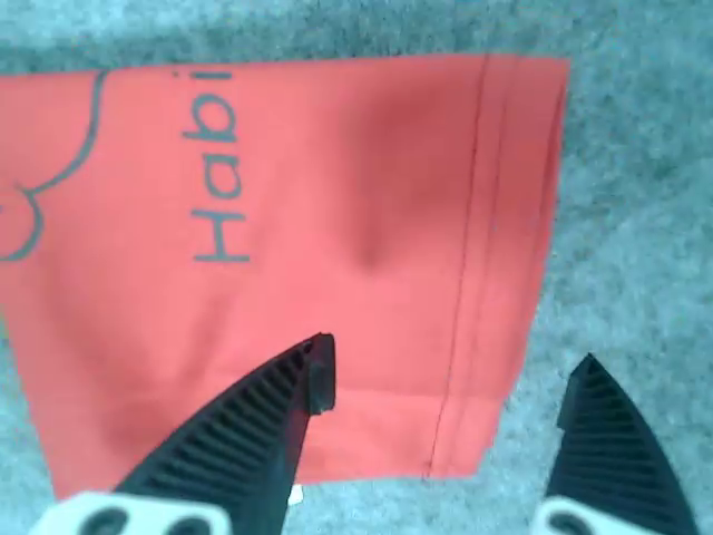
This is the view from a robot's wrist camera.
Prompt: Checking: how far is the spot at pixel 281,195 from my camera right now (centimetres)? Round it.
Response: Roughly 15 cm from the viewpoint.

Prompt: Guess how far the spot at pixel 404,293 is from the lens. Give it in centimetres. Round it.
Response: It's roughly 17 cm from the lens.

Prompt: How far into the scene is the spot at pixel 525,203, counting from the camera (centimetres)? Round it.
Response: Its depth is about 15 cm.

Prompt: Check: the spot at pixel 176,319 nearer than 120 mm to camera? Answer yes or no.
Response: no

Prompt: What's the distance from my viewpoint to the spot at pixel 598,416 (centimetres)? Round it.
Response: It's 10 cm away.

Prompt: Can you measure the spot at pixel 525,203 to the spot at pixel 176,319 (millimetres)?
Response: Roughly 117 mm in a straight line.

